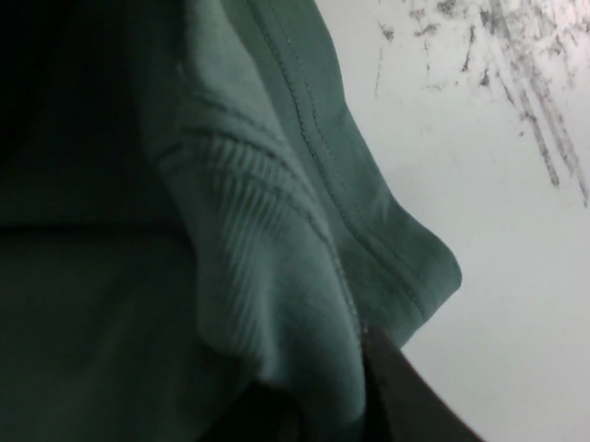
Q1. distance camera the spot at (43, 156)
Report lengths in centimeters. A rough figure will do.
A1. 15 cm

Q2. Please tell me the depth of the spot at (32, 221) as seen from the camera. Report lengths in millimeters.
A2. 146 mm

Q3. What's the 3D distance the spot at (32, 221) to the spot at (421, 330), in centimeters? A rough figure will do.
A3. 15 cm

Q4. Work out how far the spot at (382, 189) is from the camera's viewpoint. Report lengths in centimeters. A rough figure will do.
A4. 21 cm

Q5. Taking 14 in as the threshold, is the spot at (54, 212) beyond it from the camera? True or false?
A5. False

